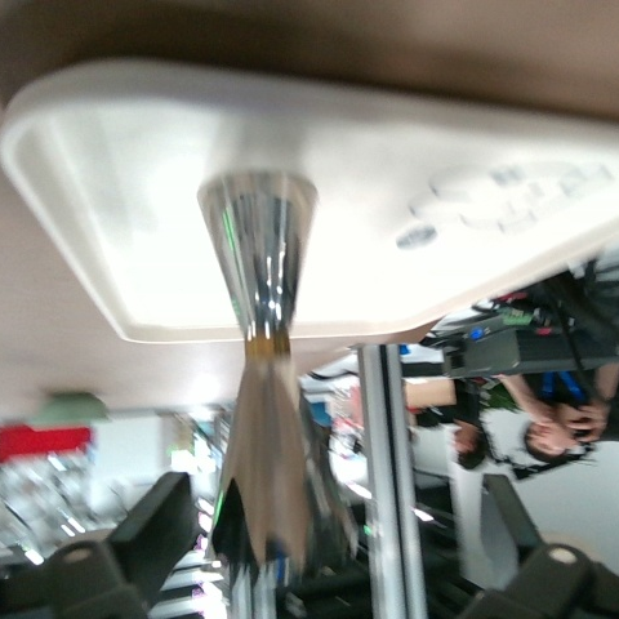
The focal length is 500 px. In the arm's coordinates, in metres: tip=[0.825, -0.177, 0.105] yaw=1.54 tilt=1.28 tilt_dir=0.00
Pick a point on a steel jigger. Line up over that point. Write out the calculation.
Steel jigger: at (262, 297)
Spot straight below the gripper: (310, 242)
Error right in the picture ~ -0.016 m
Error up in the picture ~ 0.017 m (measured parallel to the ground, though from here the point appears below the landing spot)
Picture right, in the arm's axes = (cos(yaw), sin(yaw)) = (cos(1.54), sin(1.54)) = (0.031, 1.000)
Picture up, in the arm's axes = (-sin(yaw), cos(yaw)) = (-1.000, 0.031)
Move = error right * picture right + error up * picture up = -0.016 * (0.031, 1.000) + 0.017 * (-1.000, 0.031) = (-0.017, -0.015) m
New position = tip + move = (0.825, -0.177) + (-0.017, -0.015) = (0.808, -0.192) m
Distance to move = sqrt((-0.017)**2 + (-0.015)**2) = 0.023 m
Lined up before moving (within 0.02 m)? 0.023 >= 0.02, so no
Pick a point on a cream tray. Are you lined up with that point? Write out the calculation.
Cream tray: at (493, 143)
Spot straight below the gripper: (310, 242)
Error right in the picture ~ 0.061 m
Error up in the picture ~ 0.038 m
Picture right, in the arm's axes = (cos(yaw), sin(yaw)) = (cos(1.54), sin(1.54)) = (0.031, 1.000)
Picture up, in the arm's axes = (-sin(yaw), cos(yaw)) = (-1.000, 0.031)
Move = error right * picture right + error up * picture up = 0.061 * (0.031, 1.000) + 0.038 * (-1.000, 0.031) = (-0.036, 0.062) m
New position = tip + move = (0.825, -0.177) + (-0.036, 0.062) = (0.789, -0.115) m
Distance to move = sqrt((-0.036)**2 + 0.062**2) = 0.072 m
Lined up (within 0.02 m)? 0.072 >= 0.02, so no
